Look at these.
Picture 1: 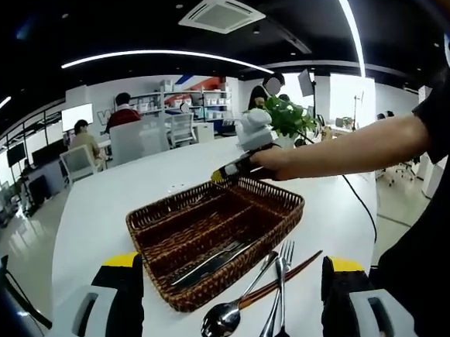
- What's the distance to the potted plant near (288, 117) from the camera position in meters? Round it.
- About 0.71 m
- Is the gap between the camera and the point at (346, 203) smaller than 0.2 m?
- Nope
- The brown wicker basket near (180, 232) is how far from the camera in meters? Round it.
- About 0.33 m
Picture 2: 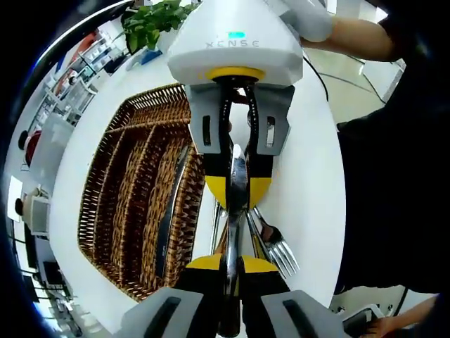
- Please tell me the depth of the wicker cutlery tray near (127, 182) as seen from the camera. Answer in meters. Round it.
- About 0.22 m
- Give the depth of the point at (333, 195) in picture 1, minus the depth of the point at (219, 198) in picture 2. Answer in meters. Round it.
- 0.27 m
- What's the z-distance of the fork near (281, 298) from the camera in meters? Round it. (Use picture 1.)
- About 0.18 m
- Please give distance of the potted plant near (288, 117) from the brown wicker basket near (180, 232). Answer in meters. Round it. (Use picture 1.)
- About 0.66 m
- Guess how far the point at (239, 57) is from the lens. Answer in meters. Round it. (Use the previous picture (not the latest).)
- About 3.71 m
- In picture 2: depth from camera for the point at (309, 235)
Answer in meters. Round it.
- About 0.16 m
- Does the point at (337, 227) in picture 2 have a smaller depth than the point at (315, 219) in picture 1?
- Yep
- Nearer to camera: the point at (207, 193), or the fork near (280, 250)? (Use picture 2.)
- The fork near (280, 250)
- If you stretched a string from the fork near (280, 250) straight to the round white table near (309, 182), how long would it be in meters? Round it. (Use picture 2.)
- About 0.10 m
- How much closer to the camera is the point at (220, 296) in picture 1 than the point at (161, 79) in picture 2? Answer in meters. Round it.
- 0.14 m
